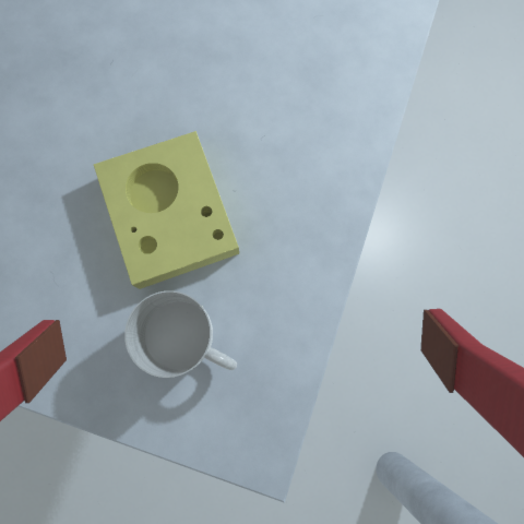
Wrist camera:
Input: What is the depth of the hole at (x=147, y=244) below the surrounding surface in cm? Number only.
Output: 1.2
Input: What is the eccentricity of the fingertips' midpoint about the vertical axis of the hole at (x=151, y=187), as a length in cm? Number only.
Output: 18.3
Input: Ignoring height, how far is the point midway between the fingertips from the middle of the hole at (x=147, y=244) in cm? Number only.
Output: 13.7
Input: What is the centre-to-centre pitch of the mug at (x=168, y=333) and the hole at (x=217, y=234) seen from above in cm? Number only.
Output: 10.6
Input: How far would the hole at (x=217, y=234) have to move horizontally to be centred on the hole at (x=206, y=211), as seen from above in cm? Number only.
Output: 2.7
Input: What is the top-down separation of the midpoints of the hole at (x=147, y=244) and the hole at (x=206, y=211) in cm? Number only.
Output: 6.7
